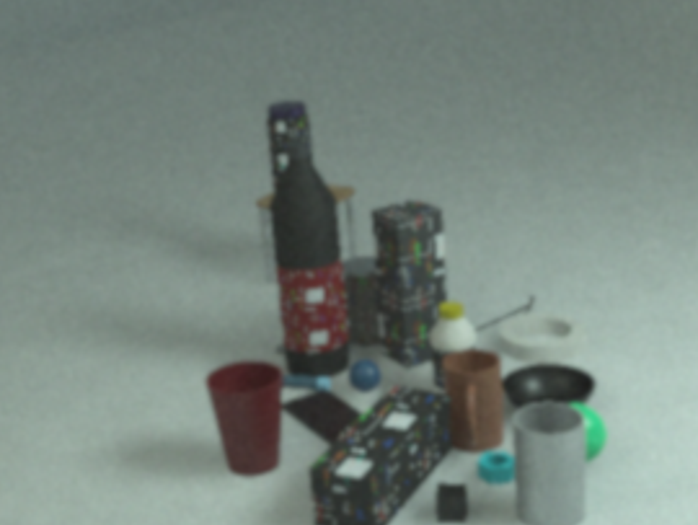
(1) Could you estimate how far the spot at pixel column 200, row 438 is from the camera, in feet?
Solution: 5.0
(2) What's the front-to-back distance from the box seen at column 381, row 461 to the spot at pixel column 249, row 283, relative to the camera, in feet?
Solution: 2.4
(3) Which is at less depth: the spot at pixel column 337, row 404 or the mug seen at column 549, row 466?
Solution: mug seen at column 549, row 466
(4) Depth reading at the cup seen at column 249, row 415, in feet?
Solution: 4.6
